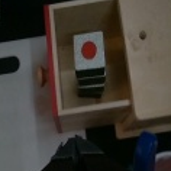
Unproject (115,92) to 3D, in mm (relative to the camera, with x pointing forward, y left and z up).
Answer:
(359, -45, -8)

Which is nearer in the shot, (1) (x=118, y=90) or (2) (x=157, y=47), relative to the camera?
(2) (x=157, y=47)

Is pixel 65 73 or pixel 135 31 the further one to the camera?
pixel 65 73

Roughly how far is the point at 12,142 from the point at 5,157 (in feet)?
0.064

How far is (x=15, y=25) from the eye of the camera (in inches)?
14.65

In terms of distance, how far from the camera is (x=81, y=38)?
0.282 metres

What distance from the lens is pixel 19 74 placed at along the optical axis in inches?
13.95

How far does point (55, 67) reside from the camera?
0.896 feet

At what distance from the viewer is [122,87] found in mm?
362

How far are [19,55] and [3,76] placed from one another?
35mm

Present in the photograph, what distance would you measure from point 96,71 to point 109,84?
0.276ft

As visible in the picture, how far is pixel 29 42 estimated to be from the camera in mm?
366

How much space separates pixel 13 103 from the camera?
34.4 cm

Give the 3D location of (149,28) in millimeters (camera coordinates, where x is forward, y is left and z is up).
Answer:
(286, -76, 50)

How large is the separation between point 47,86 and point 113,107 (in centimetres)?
12.5

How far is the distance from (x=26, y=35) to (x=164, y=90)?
0.724ft

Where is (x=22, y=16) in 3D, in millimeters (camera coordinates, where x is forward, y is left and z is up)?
(377, 104, 84)

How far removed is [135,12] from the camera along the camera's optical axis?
0.948ft

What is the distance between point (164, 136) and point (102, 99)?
4.19 inches

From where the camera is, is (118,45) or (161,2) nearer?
(161,2)

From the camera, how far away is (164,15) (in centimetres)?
29.2
